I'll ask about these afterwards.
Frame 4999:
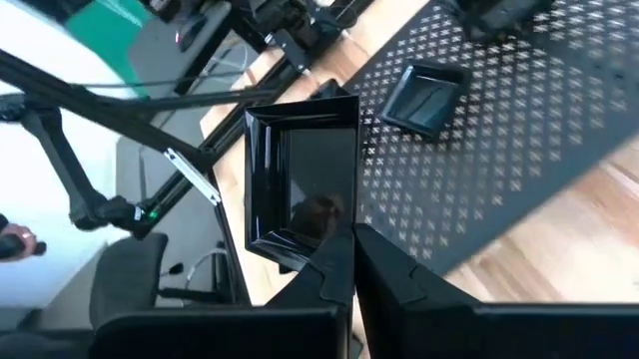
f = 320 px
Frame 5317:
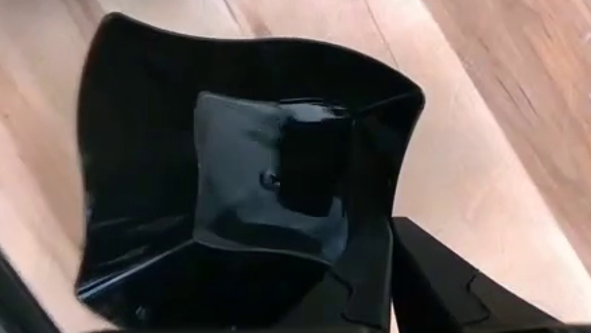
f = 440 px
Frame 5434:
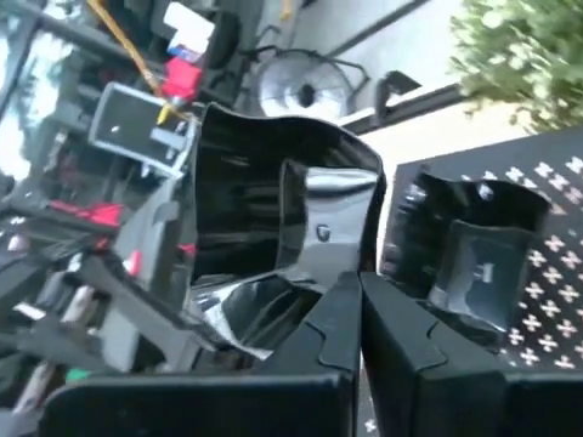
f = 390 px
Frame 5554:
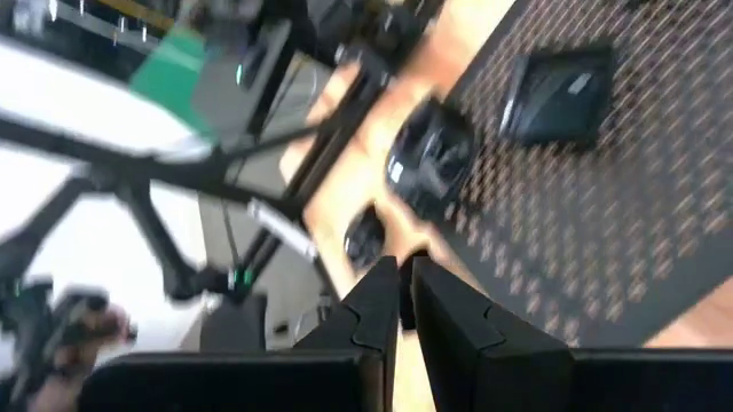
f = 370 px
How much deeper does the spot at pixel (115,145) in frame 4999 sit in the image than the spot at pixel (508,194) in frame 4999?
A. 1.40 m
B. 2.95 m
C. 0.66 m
B
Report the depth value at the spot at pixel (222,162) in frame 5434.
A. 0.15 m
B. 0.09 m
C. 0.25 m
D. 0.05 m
A
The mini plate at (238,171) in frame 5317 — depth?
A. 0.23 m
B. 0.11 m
B
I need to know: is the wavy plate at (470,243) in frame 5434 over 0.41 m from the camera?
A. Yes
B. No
B
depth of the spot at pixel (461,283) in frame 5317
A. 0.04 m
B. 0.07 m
B
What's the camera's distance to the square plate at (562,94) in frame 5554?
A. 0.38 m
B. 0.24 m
B
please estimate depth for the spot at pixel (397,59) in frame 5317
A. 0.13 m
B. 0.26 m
A
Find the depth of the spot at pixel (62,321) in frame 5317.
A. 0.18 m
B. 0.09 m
A
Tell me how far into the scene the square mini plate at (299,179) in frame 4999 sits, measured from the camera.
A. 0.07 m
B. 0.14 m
B
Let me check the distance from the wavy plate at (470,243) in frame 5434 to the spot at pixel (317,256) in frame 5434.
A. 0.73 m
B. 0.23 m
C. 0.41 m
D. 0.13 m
D
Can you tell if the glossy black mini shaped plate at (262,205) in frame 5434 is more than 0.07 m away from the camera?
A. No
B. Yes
B
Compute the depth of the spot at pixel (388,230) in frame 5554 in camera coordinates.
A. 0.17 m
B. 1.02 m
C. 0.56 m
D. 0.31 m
C
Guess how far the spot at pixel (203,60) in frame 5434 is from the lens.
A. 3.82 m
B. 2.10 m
B
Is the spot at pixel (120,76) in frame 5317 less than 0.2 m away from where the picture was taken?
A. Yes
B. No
A
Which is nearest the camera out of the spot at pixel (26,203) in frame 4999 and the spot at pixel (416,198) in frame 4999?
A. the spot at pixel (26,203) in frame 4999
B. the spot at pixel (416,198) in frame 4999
B
